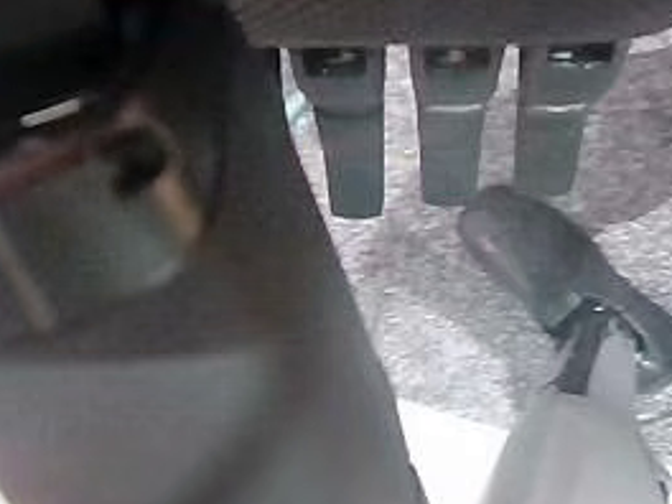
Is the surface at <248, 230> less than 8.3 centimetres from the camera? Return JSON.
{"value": true}
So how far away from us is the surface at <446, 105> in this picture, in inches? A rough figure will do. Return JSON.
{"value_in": 5}
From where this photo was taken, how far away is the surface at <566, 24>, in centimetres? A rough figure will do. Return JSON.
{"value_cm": 7}
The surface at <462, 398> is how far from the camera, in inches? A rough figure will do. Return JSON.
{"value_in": 28}
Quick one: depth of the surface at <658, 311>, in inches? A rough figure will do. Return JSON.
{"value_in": 25}
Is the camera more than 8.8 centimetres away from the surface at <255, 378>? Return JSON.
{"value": false}
